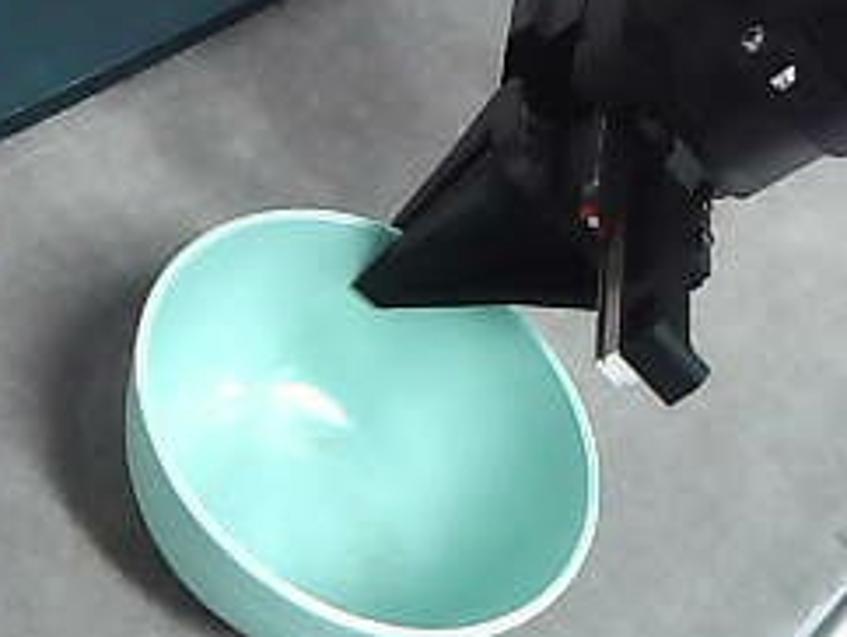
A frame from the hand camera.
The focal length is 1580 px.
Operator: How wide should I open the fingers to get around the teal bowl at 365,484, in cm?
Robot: Somewhere near 11.7 cm.
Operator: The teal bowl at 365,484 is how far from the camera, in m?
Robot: About 0.430 m from the camera.
